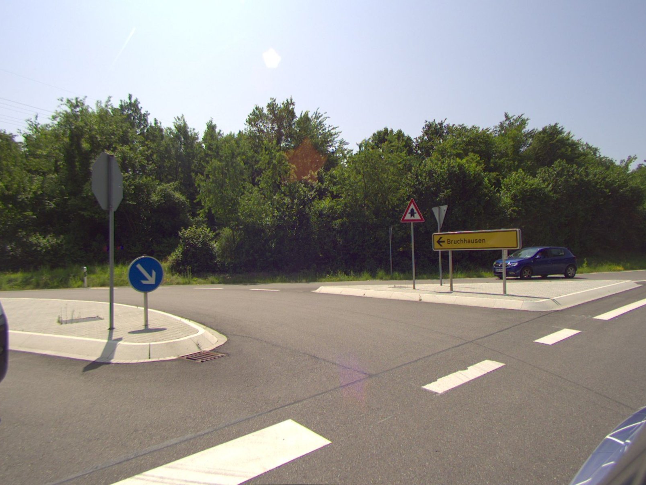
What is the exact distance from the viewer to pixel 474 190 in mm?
27292

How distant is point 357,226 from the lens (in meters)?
25.3

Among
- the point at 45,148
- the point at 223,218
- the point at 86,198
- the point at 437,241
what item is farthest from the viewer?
the point at 45,148

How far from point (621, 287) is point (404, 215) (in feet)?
24.4

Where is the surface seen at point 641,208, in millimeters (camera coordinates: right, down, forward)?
(26620, -2722, 35443)

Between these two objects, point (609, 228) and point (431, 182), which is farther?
point (609, 228)

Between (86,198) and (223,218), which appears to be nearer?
(223,218)

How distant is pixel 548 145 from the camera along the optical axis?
42.7 metres

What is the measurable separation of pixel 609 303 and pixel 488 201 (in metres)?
18.9

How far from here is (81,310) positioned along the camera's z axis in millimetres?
8660

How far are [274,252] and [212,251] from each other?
12.5 feet

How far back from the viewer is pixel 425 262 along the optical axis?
85.1 ft

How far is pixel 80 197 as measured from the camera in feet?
90.5

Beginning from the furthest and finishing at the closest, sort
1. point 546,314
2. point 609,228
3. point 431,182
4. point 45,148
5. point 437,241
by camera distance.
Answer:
point 609,228
point 45,148
point 431,182
point 437,241
point 546,314

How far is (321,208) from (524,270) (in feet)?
38.3

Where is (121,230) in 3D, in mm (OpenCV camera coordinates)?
(-15590, -894, 30085)

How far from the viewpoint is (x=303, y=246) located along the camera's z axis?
24679 millimetres

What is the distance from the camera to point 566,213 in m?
30.8

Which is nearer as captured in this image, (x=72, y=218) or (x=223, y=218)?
(x=223, y=218)

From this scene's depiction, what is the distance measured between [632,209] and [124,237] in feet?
135

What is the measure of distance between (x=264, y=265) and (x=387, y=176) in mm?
9730

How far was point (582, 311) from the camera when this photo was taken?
883 centimetres

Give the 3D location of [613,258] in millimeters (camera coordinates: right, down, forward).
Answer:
(21789, 1181, 31714)
